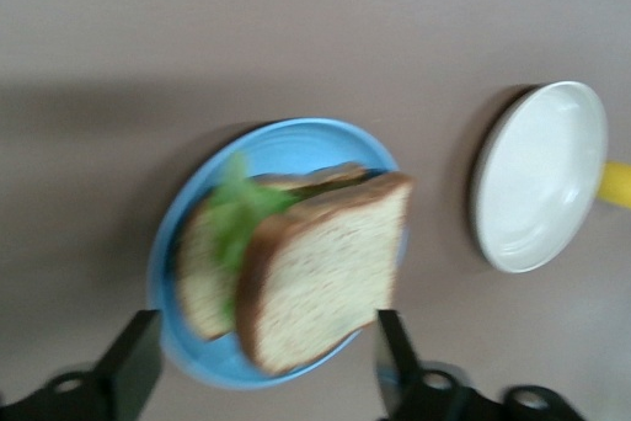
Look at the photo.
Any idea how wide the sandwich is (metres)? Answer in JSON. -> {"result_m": 0.142}
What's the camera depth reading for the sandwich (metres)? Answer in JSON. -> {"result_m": 0.263}
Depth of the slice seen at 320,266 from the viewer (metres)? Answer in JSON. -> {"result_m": 0.277}
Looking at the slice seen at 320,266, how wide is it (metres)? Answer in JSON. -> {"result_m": 0.111}
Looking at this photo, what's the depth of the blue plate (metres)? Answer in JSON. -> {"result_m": 0.340}
